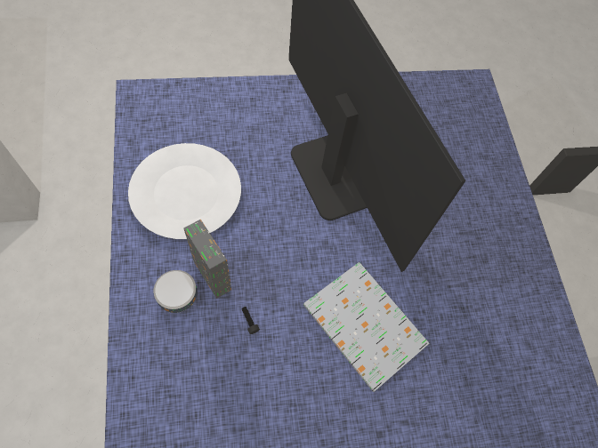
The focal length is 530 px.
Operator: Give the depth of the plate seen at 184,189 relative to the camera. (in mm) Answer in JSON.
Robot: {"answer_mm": 1257}
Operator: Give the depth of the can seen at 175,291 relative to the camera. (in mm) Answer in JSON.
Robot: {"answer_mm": 1119}
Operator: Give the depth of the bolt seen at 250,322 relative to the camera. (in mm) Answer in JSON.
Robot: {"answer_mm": 1119}
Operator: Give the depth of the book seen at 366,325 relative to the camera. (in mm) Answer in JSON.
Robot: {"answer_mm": 1135}
